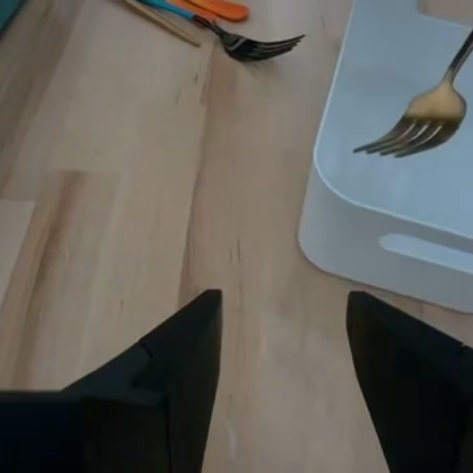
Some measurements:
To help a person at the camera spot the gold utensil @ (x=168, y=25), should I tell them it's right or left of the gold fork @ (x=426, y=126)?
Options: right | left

left

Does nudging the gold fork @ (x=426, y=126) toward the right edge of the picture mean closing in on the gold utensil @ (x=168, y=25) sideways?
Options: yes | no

no

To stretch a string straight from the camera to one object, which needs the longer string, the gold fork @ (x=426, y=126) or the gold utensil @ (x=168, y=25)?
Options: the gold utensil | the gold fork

the gold utensil

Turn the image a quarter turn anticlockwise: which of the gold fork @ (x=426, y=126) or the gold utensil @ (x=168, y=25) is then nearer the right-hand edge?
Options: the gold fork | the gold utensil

the gold fork

